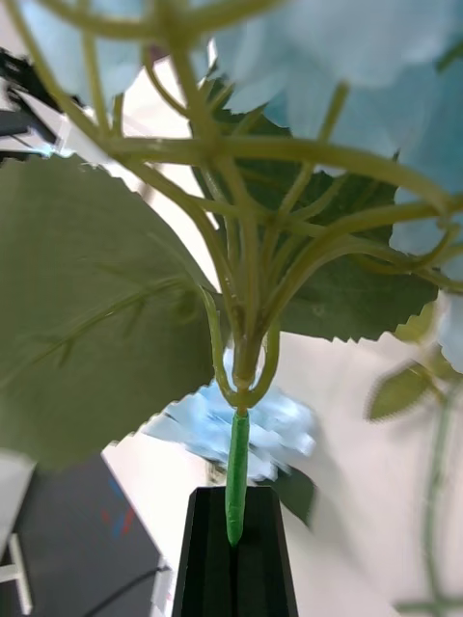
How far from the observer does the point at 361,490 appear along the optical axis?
305 mm

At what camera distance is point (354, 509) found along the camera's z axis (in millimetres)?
306

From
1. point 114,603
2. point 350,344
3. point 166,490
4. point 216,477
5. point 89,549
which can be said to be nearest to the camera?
point 350,344

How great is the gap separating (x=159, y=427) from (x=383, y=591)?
0.205 meters

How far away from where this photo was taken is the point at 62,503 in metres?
2.308

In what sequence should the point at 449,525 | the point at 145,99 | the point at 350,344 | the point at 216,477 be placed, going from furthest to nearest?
the point at 145,99 → the point at 216,477 → the point at 350,344 → the point at 449,525

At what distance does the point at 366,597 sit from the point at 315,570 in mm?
45

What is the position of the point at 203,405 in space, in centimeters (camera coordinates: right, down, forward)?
(-1.8, 7.5, 29.6)

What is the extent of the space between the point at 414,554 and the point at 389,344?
154 millimetres

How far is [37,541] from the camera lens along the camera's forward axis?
2.447 meters

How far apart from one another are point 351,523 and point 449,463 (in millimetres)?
95

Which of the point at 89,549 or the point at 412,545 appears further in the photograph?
the point at 89,549

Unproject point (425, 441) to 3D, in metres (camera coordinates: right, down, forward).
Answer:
(0.148, 0.098, 0.279)

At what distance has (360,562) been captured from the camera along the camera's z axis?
29.4 centimetres

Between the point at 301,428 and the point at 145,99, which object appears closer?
the point at 301,428

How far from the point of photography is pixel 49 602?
2.145m

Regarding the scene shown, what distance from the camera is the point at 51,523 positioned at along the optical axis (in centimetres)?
234.7

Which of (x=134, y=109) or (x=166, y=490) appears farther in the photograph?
(x=134, y=109)

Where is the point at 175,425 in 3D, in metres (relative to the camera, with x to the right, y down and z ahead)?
(-0.040, 0.089, 0.291)

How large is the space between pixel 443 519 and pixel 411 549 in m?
0.034

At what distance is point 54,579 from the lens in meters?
2.164

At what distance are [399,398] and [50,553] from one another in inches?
106.97

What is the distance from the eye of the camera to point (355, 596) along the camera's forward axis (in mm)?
290
